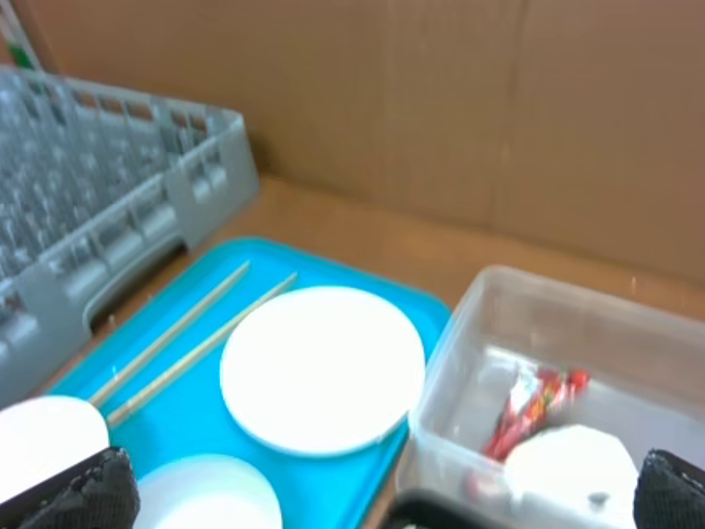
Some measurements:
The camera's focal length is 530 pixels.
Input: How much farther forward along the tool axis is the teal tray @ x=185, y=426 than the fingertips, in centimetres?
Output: 28.7
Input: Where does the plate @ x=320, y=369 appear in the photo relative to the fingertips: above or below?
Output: above
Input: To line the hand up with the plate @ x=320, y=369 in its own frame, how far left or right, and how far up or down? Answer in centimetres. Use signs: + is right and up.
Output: -6.1, -20.2
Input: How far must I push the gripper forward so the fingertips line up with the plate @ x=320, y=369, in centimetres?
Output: 34.0
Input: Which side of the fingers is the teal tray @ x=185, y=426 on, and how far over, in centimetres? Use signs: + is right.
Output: -17.3
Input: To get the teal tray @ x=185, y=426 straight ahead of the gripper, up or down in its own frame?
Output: down
